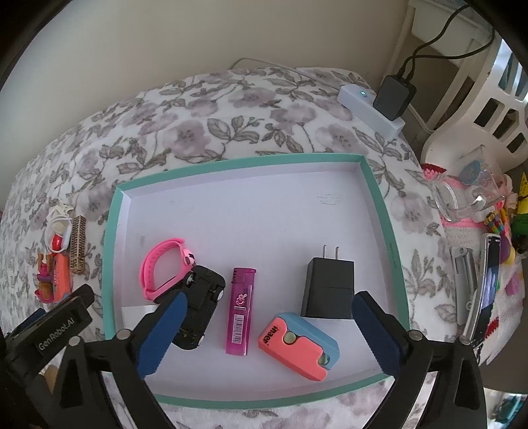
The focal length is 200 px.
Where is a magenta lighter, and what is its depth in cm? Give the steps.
Pixel: (239, 323)
Edge pixels: (229, 310), (251, 312)
Size in the image = √((251 - 229)² + (312 - 310)²) = 22 px
True size ≈ 1.9 cm
Depth = focal length × true size / size in the image = 200 × 1.9 / 22 = 17.3 cm
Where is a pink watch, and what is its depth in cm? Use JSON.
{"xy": [151, 292], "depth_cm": 16.5}
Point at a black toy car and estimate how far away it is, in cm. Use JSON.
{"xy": [204, 286], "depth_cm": 15.7}
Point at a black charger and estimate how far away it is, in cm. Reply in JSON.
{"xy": [329, 289], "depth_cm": 15.4}
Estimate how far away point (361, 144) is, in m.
0.246
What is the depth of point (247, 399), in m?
0.137
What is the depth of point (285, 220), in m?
0.204
